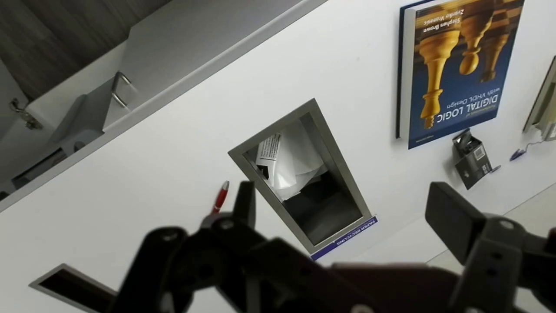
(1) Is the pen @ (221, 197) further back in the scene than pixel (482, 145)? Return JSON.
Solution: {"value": false}
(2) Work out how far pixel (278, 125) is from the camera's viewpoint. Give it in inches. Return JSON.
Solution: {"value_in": 19.9}
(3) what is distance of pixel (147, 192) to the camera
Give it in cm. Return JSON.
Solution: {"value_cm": 50.3}
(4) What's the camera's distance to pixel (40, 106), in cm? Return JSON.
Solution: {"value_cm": 111.3}
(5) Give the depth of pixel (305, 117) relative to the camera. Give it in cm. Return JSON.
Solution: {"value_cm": 54.7}
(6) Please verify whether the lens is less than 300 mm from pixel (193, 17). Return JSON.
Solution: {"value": false}
